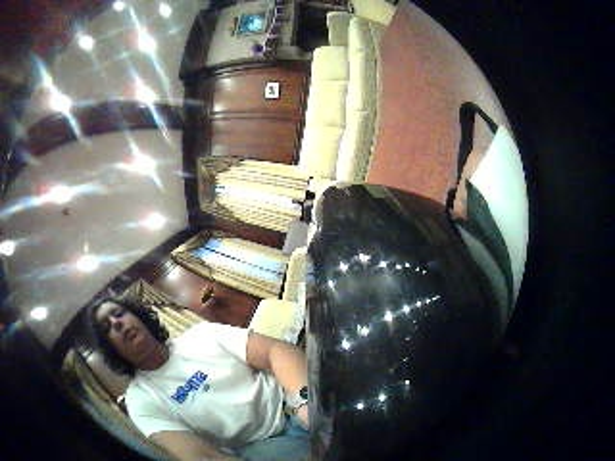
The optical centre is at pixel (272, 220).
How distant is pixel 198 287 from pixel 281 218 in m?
2.424

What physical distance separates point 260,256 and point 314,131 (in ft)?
9.591

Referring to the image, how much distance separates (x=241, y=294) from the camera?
2.955m

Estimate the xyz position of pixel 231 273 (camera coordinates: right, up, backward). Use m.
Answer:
(-0.900, -1.173, -3.086)

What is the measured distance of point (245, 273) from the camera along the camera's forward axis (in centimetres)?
310.1

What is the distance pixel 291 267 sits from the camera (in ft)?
3.351

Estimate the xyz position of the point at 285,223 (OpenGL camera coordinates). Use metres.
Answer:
(0.280, -0.074, -3.278)

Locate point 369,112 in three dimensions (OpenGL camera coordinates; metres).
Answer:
(0.591, 0.661, -0.667)

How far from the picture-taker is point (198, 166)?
3312mm

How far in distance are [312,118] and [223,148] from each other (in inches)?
94.22

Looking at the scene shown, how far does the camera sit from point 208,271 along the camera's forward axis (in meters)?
3.062

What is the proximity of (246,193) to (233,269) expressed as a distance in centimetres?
173.7

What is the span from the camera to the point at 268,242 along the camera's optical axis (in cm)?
371.6

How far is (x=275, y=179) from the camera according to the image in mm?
2924

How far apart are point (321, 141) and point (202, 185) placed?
3.146 meters

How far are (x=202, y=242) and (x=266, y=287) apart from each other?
203.3 centimetres

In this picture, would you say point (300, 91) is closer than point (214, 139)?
Yes

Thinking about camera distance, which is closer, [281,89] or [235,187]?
[281,89]

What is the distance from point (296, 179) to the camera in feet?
9.209

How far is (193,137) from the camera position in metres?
3.086
